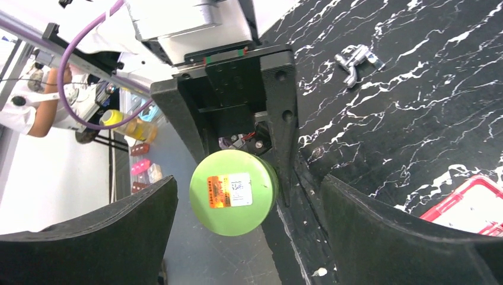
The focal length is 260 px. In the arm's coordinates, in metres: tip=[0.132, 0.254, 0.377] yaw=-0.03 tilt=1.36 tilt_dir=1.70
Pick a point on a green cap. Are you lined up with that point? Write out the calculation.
Green cap: pixel (235, 184)
Where the gripper would land if lowered vertically: (248, 178)
Error right in the image: about -0.006 m
Error up in the image: about -0.004 m
Image right, in the arm's axes = (cos(yaw), sin(yaw)) = (cos(-0.03), sin(-0.03)) = (1.000, -0.030)
Image up, in the arm's axes = (-sin(yaw), cos(yaw)) = (0.030, 1.000)
Move = error right * image right + error up * image up = -0.006 * (1.000, -0.030) + (-0.004) * (0.030, 1.000) = (-0.006, -0.004) m
Target = tip + move = (0.132, 0.254) + (-0.006, -0.004) = (0.126, 0.250) m
Distance to move = sqrt((-0.006)^2 + (-0.004)^2) = 0.007 m
Lined up (within 0.02 m)? 0.007 < 0.02, so yes
